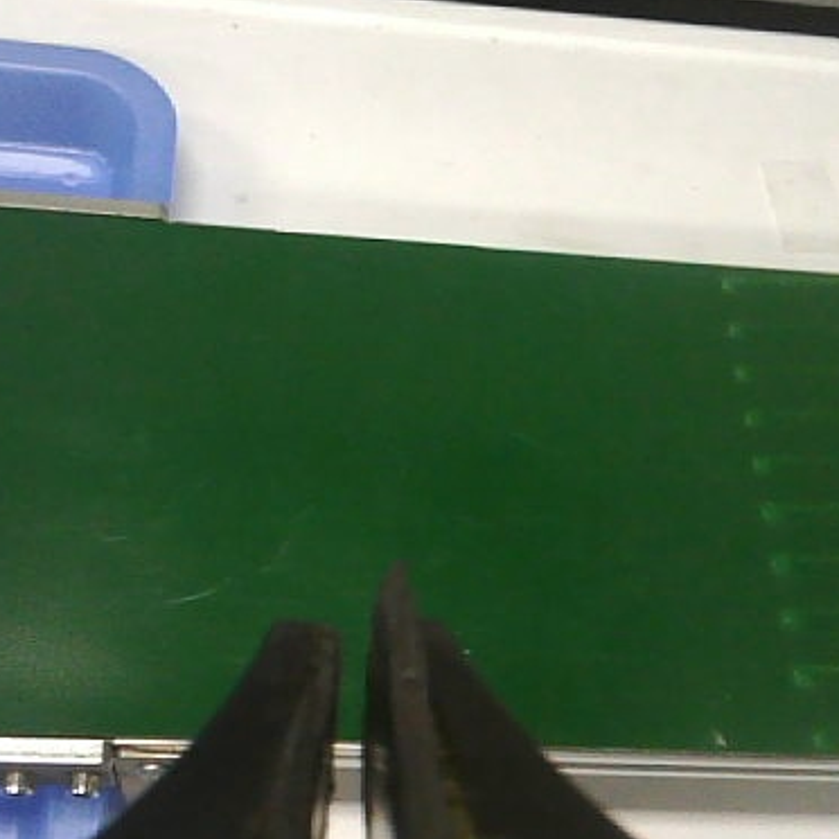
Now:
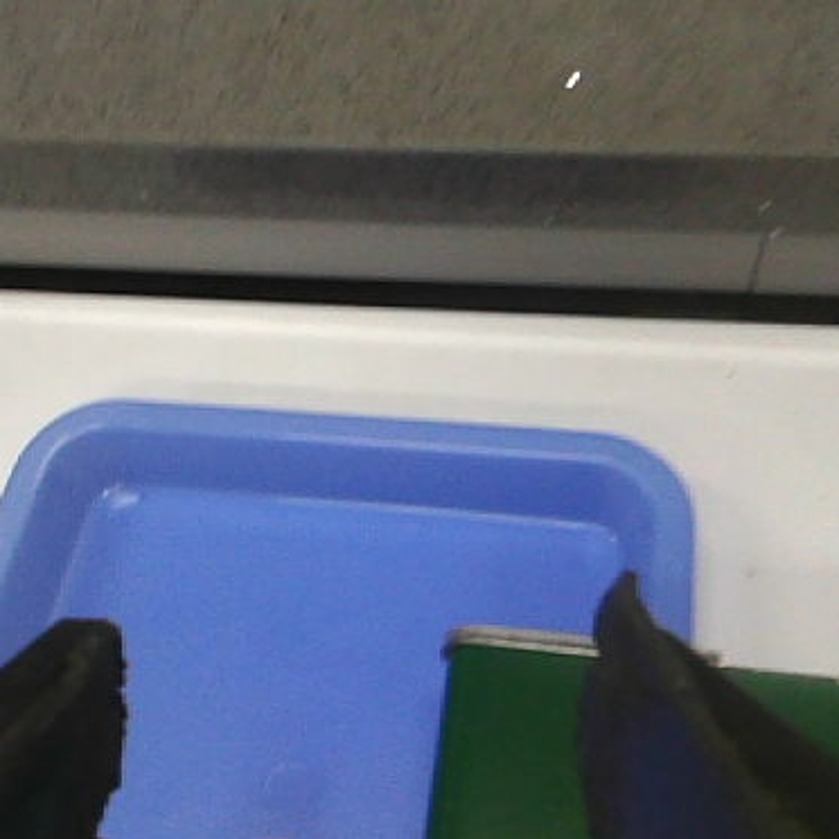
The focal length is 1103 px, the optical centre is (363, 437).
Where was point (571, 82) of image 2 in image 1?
out of view
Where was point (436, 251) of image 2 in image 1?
out of view
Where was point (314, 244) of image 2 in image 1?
out of view
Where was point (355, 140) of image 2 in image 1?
out of view
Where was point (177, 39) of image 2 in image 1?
out of view
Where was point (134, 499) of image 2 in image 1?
out of view
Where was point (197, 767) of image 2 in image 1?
out of view
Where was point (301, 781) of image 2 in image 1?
out of view
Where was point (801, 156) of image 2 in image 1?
out of view
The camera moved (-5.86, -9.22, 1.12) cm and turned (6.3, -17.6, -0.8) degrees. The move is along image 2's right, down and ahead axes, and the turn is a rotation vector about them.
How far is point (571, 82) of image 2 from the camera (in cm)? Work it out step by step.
In image 1: out of view, so can't triangulate
Depth ≈ 42.5 cm
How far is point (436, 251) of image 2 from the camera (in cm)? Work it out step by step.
In image 1: out of view, so can't triangulate
Depth ≈ 47.1 cm
